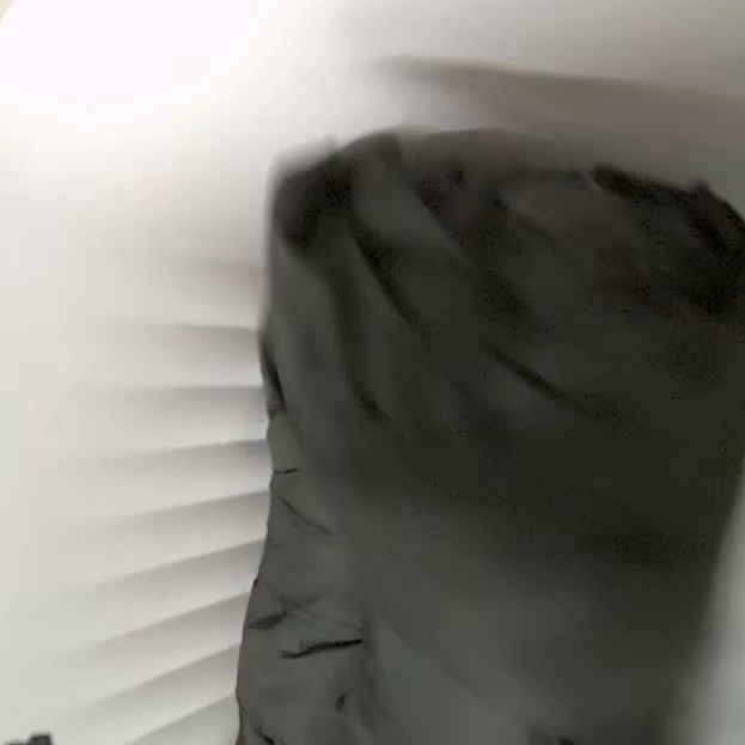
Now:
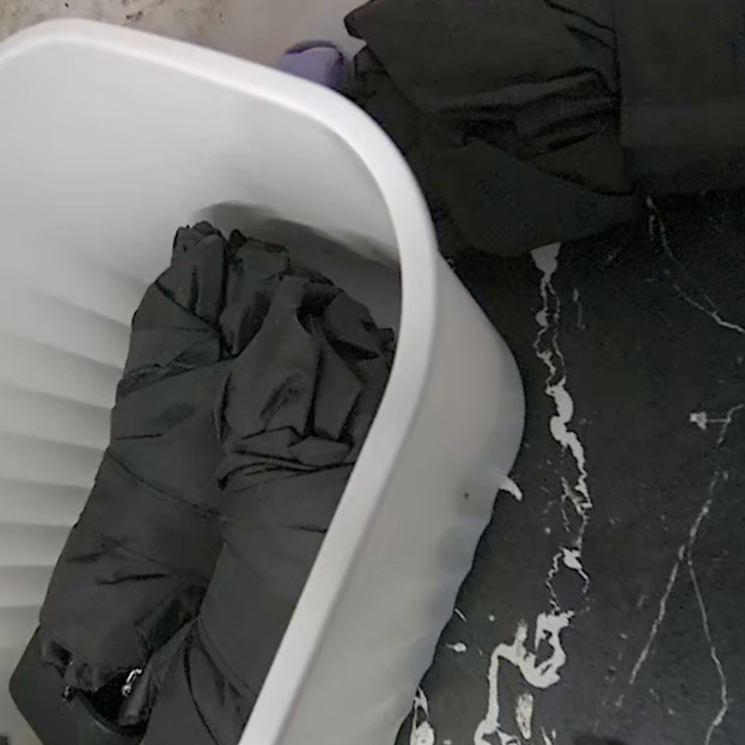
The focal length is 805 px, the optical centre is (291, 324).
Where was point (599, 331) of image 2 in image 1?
out of view
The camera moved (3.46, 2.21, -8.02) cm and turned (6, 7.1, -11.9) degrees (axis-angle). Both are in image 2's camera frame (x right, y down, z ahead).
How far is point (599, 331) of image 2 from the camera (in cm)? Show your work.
In image 1: out of view, so can't triangulate
Depth ≈ 25.4 cm
